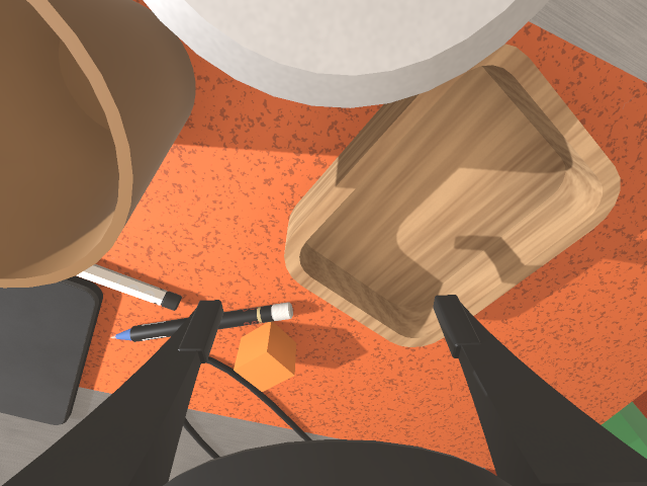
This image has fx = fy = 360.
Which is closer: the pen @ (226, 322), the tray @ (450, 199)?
tray
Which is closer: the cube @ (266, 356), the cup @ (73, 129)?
cup
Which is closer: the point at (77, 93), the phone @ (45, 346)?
point at (77, 93)
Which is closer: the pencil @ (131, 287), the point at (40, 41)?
point at (40, 41)
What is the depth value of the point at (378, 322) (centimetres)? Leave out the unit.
19.7
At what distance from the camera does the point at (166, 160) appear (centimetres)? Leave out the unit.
17.8
